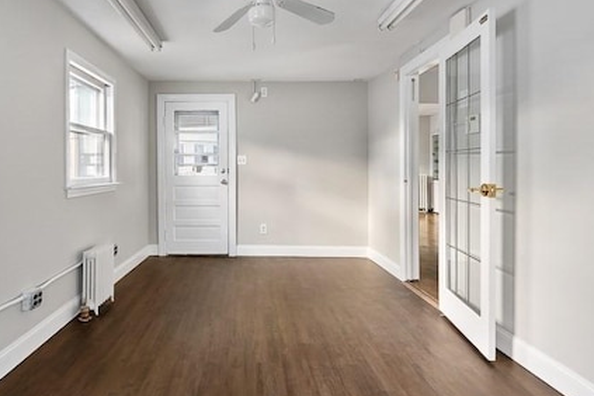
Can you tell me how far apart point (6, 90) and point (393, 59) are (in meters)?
3.72

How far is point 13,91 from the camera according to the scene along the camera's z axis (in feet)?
6.88

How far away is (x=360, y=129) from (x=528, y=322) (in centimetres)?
336

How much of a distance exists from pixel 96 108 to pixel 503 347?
380cm

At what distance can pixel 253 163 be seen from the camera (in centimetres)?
537

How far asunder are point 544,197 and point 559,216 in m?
0.14

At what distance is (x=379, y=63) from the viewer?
15.1ft

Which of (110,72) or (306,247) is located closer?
(110,72)

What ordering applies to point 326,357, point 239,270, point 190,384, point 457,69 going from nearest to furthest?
point 190,384 → point 326,357 → point 457,69 → point 239,270

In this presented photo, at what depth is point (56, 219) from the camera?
2677mm

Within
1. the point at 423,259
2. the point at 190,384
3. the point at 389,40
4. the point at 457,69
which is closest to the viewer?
the point at 190,384

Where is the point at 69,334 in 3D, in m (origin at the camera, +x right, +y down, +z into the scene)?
(-1.62, 0.97, 2.73)

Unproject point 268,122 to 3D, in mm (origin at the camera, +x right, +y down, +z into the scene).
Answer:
(-397, -1027, 5357)

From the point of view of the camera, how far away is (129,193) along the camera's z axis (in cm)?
442

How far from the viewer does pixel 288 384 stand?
2.31 metres

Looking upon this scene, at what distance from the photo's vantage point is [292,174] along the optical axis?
5.44 meters

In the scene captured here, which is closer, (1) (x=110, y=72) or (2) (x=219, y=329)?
(2) (x=219, y=329)

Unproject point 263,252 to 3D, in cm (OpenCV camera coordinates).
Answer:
(-48, 72, 547)

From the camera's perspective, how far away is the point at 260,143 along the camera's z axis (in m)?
5.36

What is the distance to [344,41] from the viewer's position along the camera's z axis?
3.76 meters

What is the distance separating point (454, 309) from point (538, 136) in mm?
1438

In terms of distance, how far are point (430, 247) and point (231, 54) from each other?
4.04m

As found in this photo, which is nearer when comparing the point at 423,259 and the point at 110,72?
the point at 110,72
